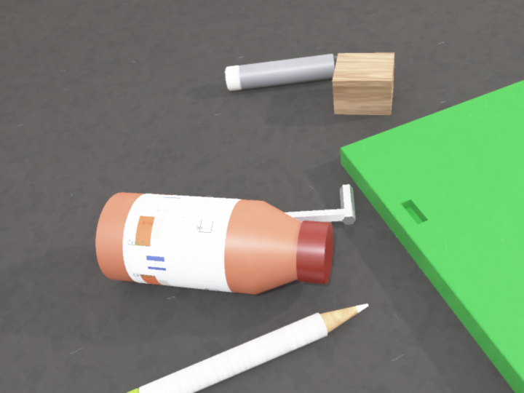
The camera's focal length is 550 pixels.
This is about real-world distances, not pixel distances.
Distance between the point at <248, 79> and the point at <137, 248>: 18.2 cm
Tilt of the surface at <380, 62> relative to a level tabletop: 0°
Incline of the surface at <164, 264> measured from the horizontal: 69°
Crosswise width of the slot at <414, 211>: 0.6 cm
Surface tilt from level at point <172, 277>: 90°
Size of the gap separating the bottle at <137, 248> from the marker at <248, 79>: 13.5 cm
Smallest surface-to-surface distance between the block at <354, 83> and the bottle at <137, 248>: 11.6 cm
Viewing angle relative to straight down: 45°
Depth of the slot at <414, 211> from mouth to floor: 0.6 cm
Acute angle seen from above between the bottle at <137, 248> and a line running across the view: 12°
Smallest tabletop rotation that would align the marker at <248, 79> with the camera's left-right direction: 0°
